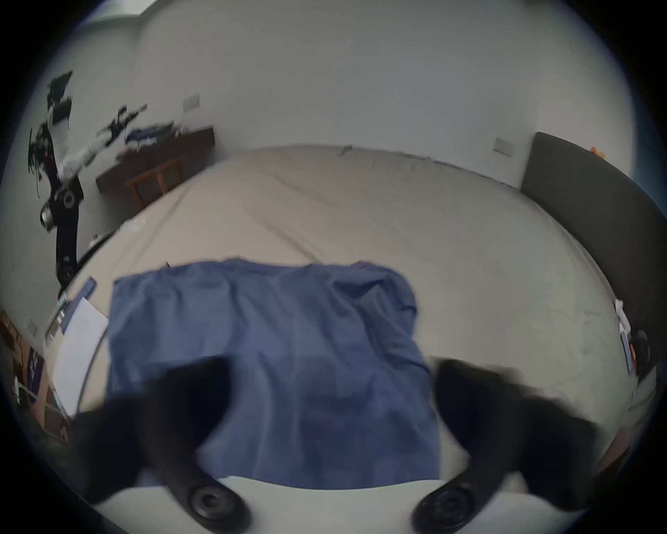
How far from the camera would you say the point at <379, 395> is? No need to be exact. Approx. 13 centimeters
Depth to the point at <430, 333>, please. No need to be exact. Approx. 20 centimeters
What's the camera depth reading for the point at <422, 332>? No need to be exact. Approx. 20 centimeters
